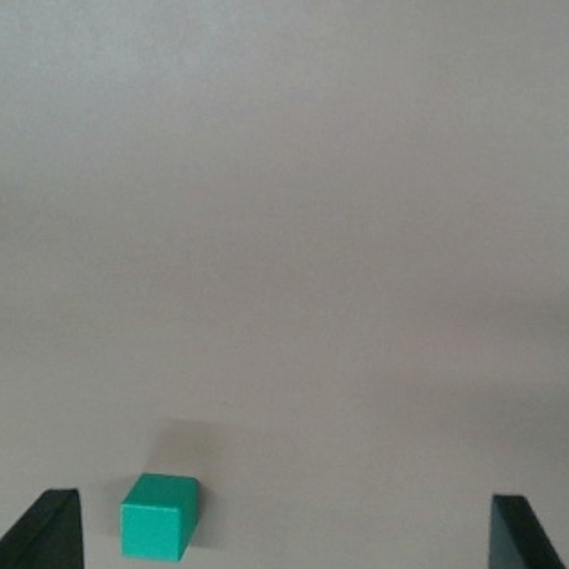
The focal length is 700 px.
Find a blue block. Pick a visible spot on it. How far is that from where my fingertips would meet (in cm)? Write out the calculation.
Where the fingertips would meet: pixel (294, 510), depth ≈ 16.4 cm
Blue block: pixel (158, 510), depth ≈ 55.6 cm
Forward = object depth - fingertip depth = 55.6 - 16.4 = 39.2 cm
Right of the fingertips ≈ -13.5 cm
Down from the fingertips ≈ 14.4 cm
Straight-line distance = √(forward² + right² + down²) = √(39.2² + (-13.5)² + 14.4²) = 43.9 cm
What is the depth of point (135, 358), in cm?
58.4
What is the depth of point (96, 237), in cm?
56.4
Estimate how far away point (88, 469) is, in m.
0.607
